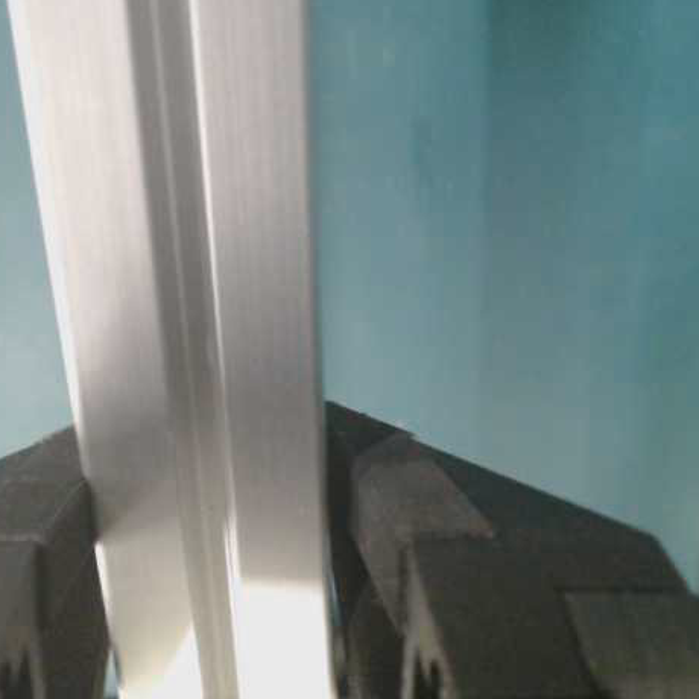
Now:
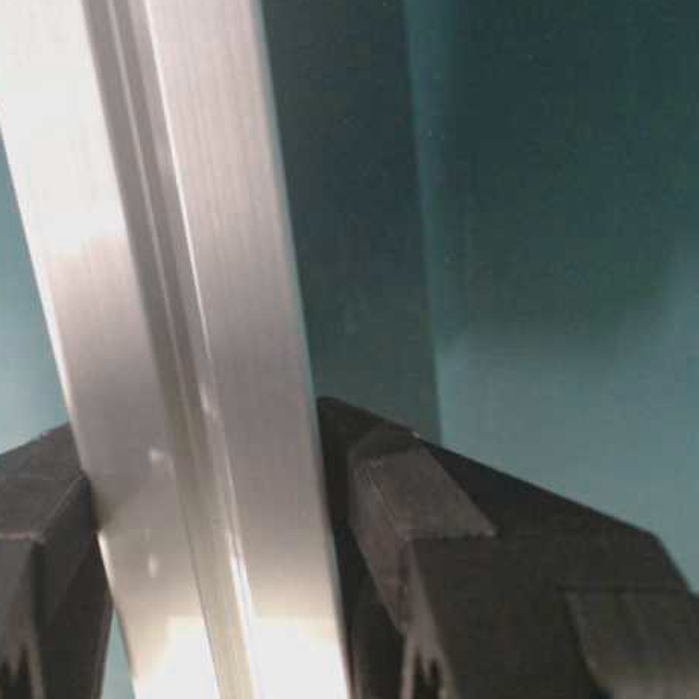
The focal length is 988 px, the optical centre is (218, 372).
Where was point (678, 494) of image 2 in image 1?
[512, 153]
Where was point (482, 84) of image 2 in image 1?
out of view
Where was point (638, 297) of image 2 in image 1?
[496, 49]
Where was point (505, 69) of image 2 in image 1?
out of view
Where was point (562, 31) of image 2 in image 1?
out of view
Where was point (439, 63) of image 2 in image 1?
out of view
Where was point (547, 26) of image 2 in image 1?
out of view
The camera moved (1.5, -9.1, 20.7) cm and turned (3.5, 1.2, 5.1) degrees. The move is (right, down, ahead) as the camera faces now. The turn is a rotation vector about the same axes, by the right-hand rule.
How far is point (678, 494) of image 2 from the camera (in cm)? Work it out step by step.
Same point in image 1: (512, 153)
Lens distortion: small
Corrected for the turn = (512, 153) rotated by (-3.5, -1.2, -5.1) degrees = (469, 193)
Parallax in y = 193 - 494 = -301 px
Pixels from centre = 193 - 372 = -179 px
Depth = (focal length * move down - pixels from centre * move ahead) / parallax = (988 * (-9.1) - (-179) * 20.7) / (-301) = (-8990.8 - (-3705.3)) / (-301) = -5285.5 / (-301) = 17.6 cm
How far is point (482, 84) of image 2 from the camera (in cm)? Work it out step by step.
Same point in image 1: out of view, so can't triangulate
Estimated depth ≈ 14.9 cm
